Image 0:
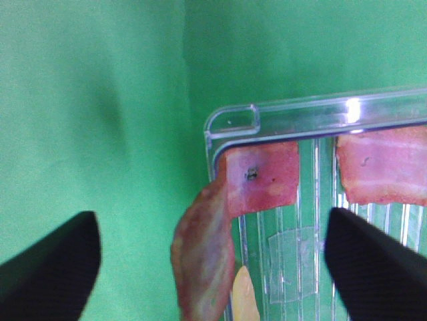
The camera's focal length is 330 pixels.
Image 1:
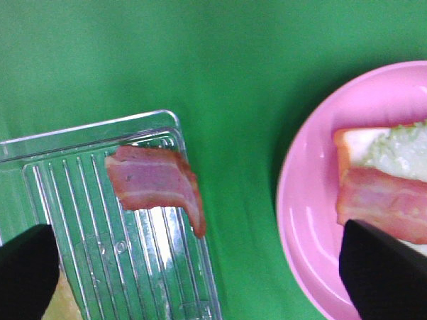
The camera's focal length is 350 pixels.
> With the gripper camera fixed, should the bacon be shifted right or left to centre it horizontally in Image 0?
left
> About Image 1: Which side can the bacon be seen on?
left
